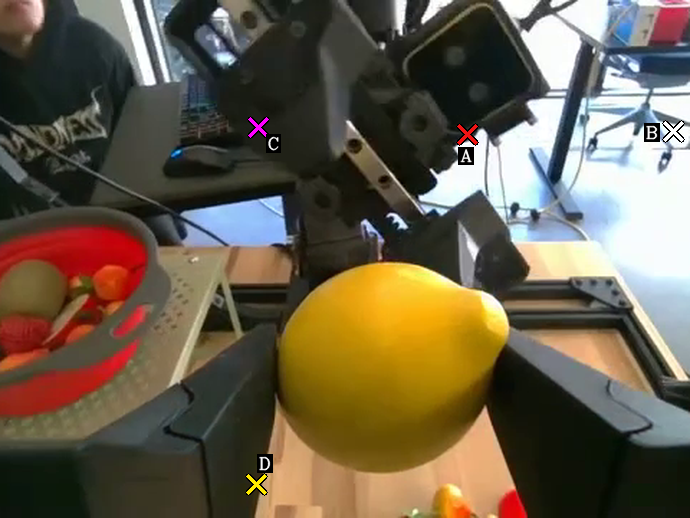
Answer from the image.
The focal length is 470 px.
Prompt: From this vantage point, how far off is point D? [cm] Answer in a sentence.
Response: Relative to the camera, point D sits at a depth of 8.5 centimetres.

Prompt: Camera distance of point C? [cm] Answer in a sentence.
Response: The image puts point C at a depth of 15.0 centimetres.

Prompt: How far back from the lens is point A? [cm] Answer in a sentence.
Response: Point A has a depth from the camera of 21.6 centimetres.

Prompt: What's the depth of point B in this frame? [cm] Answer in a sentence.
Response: Seen from the camera, point B lies at a depth of 298.4 centimetres.

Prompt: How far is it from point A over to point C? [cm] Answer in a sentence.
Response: In the real scene, point A and point C are separated by 10.8 centimetres, point to point.

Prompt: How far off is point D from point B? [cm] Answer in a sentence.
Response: Point D lies at a distance from point B of about 369.3 centimetres.

